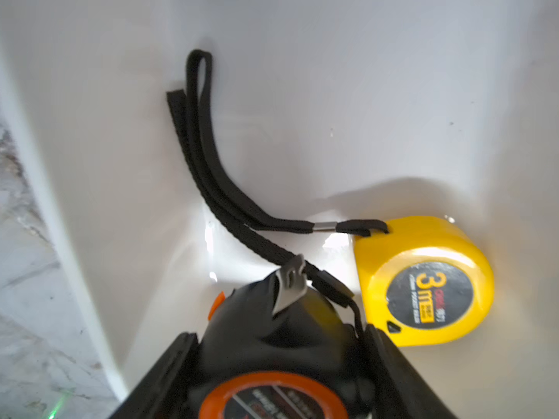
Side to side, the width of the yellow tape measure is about 0.053 m.
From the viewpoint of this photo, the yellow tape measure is 0.109 m away.
